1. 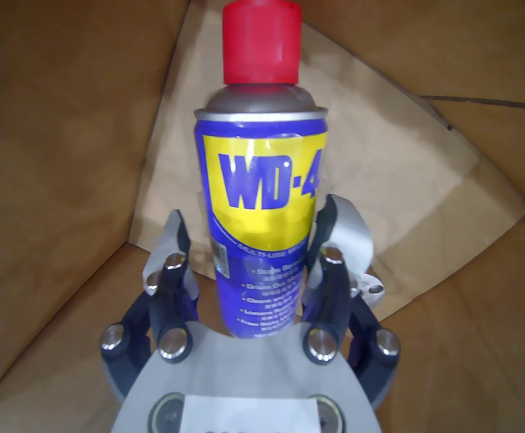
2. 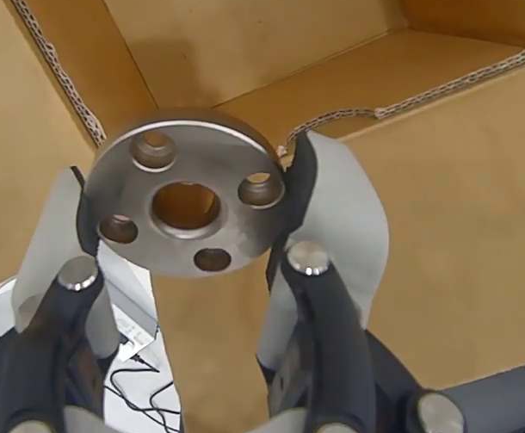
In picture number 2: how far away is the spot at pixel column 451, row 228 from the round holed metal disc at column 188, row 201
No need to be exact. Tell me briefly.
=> About 5 inches, straight-line.
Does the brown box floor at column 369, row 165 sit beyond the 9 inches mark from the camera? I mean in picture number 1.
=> No.
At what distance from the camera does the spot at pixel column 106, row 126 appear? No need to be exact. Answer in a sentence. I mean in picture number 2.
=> That's 9 inches.
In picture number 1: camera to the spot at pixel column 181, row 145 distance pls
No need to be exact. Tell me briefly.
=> 6 inches, roughly.
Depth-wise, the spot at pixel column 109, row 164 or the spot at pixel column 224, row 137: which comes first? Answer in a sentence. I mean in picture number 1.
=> That's the spot at pixel column 224, row 137.
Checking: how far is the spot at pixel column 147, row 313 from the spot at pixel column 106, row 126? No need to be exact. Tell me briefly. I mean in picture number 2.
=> Looks like 41 inches.
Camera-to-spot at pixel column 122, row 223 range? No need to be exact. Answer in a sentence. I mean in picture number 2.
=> Its depth is about 5 inches.
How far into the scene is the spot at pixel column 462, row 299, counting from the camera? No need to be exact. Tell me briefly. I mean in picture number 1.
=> 6 inches, roughly.
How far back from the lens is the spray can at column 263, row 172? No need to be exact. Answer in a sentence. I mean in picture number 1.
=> That's 3 inches.
